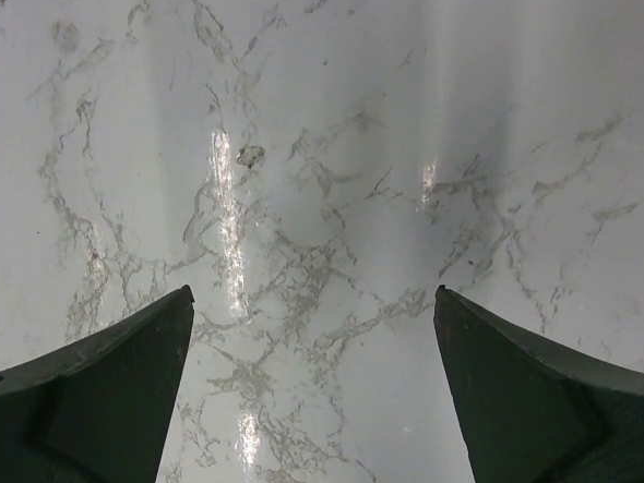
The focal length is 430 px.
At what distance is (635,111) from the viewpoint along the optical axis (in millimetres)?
160

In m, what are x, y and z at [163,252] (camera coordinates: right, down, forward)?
(-0.077, 0.005, 0.205)

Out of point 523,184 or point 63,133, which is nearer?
point 523,184

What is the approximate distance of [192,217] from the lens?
0.647 feet

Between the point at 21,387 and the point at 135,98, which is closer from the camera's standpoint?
the point at 21,387

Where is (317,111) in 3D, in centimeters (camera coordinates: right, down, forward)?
(-0.2, -5.4, 17.6)

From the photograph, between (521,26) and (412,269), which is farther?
(412,269)

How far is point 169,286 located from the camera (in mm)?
209

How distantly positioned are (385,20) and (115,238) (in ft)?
0.51

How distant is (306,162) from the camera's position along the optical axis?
0.600 ft

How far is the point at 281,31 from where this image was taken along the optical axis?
17.0 centimetres

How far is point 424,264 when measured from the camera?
18.8 centimetres

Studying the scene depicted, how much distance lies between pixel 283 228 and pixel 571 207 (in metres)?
0.12

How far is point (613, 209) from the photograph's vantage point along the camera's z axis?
17.1 cm

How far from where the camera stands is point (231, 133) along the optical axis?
18.4 centimetres

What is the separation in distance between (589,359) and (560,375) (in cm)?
1.7

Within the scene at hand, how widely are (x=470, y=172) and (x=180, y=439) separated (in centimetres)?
20.6

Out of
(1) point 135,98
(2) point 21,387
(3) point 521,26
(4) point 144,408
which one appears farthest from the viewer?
(1) point 135,98

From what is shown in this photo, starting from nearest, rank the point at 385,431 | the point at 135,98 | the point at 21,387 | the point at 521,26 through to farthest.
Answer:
the point at 21,387 < the point at 521,26 < the point at 135,98 < the point at 385,431

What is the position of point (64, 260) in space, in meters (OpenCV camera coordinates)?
(-0.131, 0.009, 0.214)

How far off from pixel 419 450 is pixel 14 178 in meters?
0.24

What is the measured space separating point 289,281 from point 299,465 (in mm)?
106

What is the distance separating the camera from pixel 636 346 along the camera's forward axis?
185mm
